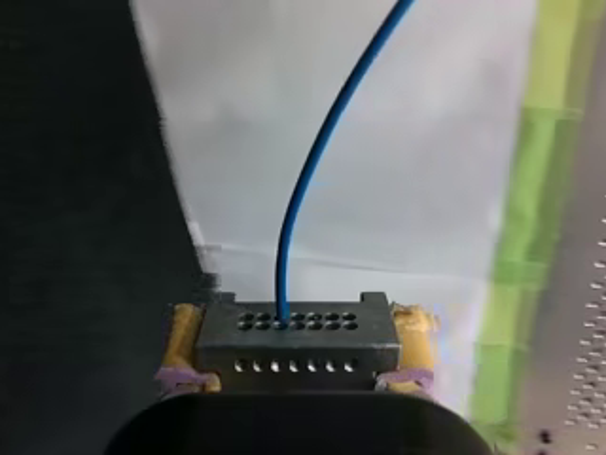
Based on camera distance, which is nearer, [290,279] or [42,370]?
[42,370]

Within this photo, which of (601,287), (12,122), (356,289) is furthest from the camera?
(356,289)

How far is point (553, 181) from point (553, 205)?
0.82 inches

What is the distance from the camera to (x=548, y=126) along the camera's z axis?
413 mm

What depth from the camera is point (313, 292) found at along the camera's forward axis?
0.556 metres

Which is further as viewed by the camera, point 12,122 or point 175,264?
point 175,264

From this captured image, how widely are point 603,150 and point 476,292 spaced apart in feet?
0.507

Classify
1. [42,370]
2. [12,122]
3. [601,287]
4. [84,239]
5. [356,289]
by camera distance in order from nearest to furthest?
1. [12,122]
2. [42,370]
3. [84,239]
4. [601,287]
5. [356,289]

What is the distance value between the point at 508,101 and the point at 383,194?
0.392 feet

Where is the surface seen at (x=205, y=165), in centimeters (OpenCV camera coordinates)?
(-8.8, -5.6, 51.6)

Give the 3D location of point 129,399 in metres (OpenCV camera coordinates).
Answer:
(-0.148, 0.147, 0.482)

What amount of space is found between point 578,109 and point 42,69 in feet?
1.197

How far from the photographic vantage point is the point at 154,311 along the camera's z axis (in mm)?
509

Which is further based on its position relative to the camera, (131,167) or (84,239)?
(131,167)

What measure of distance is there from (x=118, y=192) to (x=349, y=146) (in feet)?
0.633

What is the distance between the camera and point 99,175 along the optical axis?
0.447 metres

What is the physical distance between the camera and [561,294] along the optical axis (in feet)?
1.571

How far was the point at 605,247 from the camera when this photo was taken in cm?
44.8

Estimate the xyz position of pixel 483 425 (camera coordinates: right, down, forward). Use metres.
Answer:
(0.182, 0.199, 0.574)

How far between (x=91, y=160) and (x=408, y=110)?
24.4 centimetres

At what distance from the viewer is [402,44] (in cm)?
41.1

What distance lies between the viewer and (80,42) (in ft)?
1.355

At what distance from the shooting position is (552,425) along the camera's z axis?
55.3 centimetres
